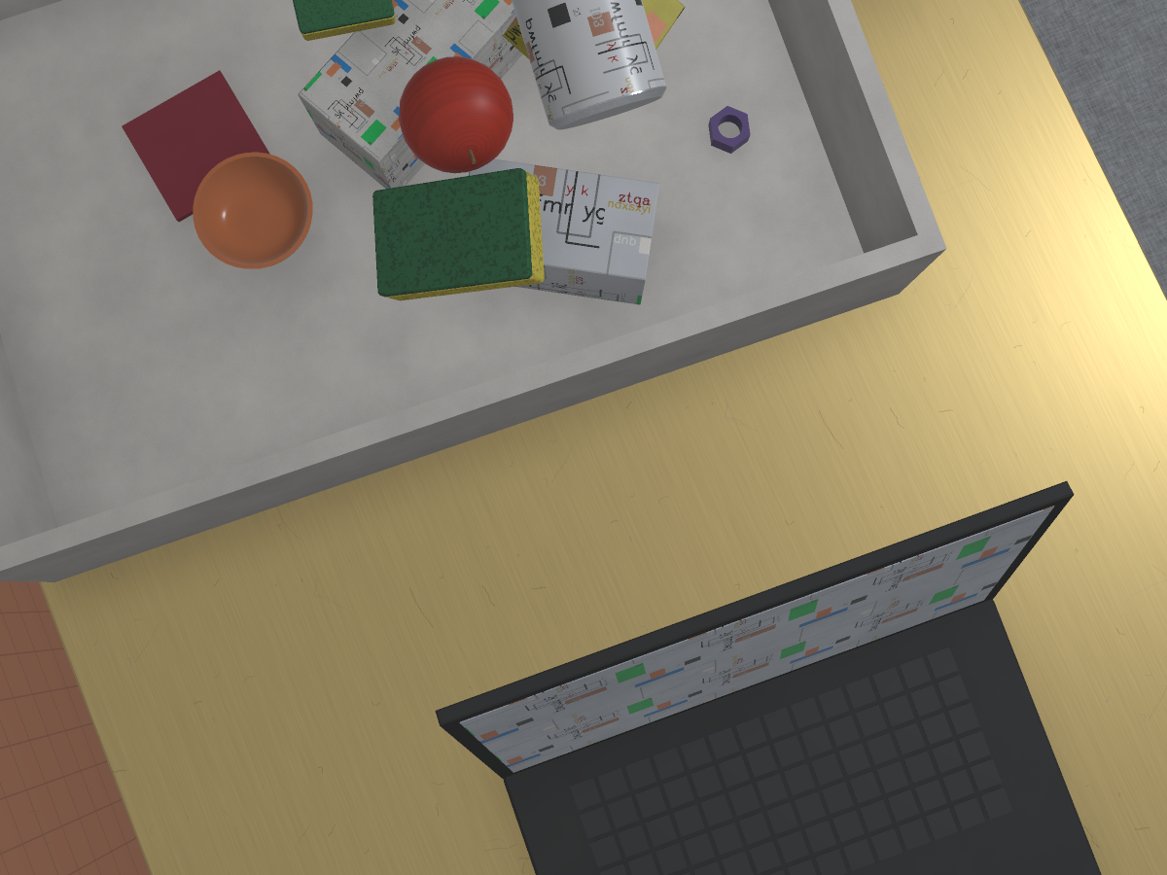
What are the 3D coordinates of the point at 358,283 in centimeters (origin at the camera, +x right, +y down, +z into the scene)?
(-15.3, -10.5, 89.4)

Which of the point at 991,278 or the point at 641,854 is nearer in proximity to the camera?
the point at 641,854

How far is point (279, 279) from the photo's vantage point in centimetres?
89.4

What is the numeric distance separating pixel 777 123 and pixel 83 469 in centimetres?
52.7

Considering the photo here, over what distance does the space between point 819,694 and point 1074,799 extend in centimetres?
18.1

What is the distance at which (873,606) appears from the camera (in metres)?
0.75

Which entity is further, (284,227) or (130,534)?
(284,227)

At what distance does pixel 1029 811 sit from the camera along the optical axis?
0.84 metres

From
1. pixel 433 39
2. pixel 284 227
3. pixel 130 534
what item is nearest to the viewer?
pixel 130 534

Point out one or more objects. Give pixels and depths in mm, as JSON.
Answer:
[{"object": "nut", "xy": [730, 118], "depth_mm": 899}, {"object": "laptop", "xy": [800, 729], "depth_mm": 850}]

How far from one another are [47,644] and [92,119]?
398mm

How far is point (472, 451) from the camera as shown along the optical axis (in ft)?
2.90

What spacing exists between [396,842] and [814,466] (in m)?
0.37

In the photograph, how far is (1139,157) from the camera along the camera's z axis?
5.619 ft

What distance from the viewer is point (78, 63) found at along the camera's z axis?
0.91m

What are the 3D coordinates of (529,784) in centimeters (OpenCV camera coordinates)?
(-3.5, 22.4, 84.6)

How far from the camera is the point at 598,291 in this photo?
0.87 meters

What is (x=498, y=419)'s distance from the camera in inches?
32.87
